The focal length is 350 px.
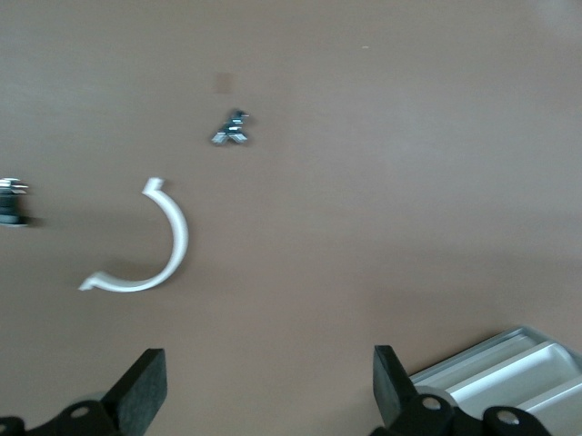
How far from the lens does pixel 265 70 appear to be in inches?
20.08

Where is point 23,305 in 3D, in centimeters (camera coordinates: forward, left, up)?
(52.0, 40.3, -12.5)

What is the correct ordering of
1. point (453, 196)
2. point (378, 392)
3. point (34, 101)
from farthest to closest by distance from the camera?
point (453, 196)
point (34, 101)
point (378, 392)

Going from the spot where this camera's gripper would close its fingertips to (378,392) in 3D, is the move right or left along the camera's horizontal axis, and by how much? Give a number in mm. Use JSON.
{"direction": "right", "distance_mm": 44}

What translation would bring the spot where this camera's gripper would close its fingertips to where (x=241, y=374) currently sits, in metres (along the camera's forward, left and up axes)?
(0.414, 0.076, -0.190)

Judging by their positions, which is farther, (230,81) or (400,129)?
(400,129)

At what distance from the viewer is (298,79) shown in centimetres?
51.8

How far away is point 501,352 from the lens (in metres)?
0.581

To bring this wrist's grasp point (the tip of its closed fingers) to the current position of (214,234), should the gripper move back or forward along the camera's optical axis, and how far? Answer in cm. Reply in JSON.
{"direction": "forward", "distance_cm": 37.4}

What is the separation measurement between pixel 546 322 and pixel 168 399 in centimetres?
67.2

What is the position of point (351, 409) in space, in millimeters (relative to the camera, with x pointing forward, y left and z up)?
(612, -101, -328)

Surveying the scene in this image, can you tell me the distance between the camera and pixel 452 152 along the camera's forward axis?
1.846 ft

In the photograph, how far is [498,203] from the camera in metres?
0.586

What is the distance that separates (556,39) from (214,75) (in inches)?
21.12

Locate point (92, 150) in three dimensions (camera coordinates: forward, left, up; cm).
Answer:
(49.9, 28.7, 10.2)

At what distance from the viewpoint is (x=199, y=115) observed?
50.9 cm

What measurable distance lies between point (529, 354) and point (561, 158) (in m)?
0.327

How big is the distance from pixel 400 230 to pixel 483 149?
7.39 inches

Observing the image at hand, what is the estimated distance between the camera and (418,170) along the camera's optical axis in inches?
22.08

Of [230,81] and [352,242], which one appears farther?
[352,242]

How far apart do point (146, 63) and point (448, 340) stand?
655mm

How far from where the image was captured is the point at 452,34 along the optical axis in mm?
533

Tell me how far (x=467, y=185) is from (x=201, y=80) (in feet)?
1.468

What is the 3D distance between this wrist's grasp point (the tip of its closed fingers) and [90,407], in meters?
0.078

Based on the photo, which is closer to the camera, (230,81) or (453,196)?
(230,81)

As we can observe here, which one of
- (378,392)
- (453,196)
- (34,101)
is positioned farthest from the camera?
(453,196)

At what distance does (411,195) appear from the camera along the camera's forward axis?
0.566 m
